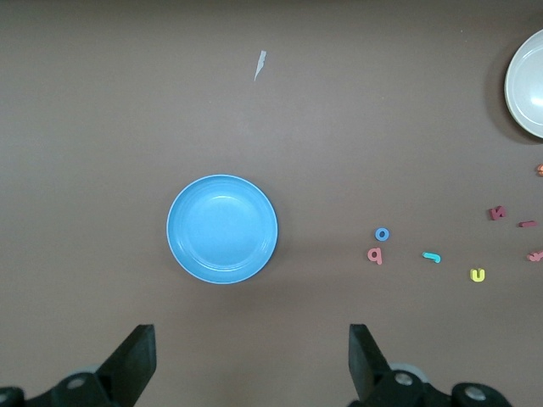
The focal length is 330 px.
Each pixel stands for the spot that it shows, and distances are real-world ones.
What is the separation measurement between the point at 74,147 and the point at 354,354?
2.059 ft

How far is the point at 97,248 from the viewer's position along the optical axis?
24.10 inches

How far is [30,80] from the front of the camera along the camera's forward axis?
582mm

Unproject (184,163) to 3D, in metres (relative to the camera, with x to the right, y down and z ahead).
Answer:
(-0.163, -0.080, 0.599)

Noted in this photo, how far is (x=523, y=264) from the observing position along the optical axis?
623 millimetres

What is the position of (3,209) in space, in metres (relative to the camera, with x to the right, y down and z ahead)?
(-0.500, 0.003, 0.603)

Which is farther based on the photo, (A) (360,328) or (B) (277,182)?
(B) (277,182)

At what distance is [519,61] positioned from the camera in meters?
0.576

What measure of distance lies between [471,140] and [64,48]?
75.1cm

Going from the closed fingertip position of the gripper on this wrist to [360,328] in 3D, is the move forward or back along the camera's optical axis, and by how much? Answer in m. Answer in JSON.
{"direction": "back", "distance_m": 0.022}

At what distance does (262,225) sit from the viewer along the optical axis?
603mm

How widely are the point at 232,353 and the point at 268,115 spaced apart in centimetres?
45.5

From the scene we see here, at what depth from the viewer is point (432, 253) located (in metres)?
0.619

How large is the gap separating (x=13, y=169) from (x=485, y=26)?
35.12 inches

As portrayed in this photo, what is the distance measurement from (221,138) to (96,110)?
23.2 centimetres

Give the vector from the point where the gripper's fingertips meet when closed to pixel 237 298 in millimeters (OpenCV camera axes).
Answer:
(-60, 112, 460)

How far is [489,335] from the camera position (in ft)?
2.087

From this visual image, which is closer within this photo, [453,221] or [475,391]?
[475,391]

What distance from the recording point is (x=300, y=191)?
0.606 metres

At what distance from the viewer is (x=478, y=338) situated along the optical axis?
636mm

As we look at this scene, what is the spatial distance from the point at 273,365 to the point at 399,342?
248 mm

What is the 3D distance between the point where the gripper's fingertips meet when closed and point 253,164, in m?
0.459

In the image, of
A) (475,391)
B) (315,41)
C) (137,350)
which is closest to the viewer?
(475,391)

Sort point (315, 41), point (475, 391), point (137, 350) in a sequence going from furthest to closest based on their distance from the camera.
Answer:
point (315, 41), point (137, 350), point (475, 391)

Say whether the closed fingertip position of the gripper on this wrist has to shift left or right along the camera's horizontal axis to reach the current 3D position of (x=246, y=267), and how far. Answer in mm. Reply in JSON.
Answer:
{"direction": "left", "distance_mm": 40}

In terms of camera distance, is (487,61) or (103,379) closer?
(103,379)

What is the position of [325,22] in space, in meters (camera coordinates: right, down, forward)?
(0.091, -0.328, 0.579)
